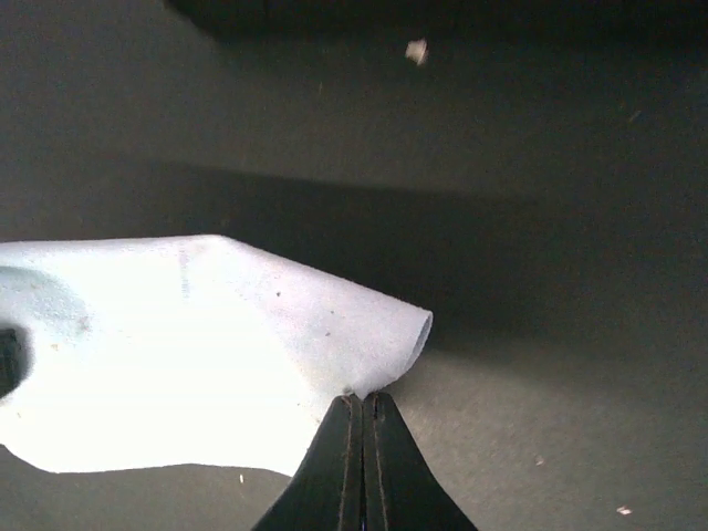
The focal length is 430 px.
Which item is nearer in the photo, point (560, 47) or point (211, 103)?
point (560, 47)

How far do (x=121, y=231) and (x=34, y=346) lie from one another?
0.203 feet

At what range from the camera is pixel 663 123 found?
125mm

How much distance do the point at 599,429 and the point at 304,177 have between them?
0.126 m

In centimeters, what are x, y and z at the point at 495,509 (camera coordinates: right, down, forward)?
(4.9, 8.2, 14.5)

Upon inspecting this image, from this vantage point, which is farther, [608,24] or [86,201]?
[86,201]

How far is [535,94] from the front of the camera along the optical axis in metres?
0.131

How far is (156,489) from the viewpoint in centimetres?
17.1

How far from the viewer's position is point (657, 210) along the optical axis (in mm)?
128

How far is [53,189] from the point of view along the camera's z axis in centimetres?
16.8

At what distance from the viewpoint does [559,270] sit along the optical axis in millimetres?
135

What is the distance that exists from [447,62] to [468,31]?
0.036ft

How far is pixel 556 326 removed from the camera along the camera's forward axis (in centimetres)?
13.6

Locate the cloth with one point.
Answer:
[199,354]

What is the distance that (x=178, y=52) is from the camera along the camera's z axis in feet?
0.500

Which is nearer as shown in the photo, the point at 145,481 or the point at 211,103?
the point at 211,103

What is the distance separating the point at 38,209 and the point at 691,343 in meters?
0.235

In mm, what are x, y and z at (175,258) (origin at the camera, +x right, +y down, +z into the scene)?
(-45, -2, 112)
